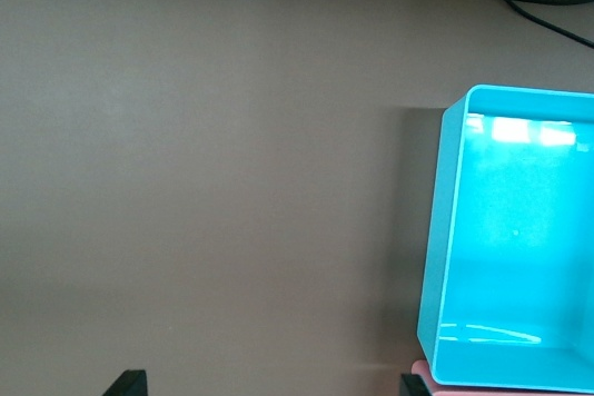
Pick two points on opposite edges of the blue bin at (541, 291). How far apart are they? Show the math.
Actual span: about 31.6 cm
Edges: (532, 388), (556, 91)
Span in pixels = sqrt((556 - 532)^2 + (388 - 91)^2) = 298 px
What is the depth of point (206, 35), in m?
0.511
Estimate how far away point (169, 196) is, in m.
0.537
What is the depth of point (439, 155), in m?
0.525
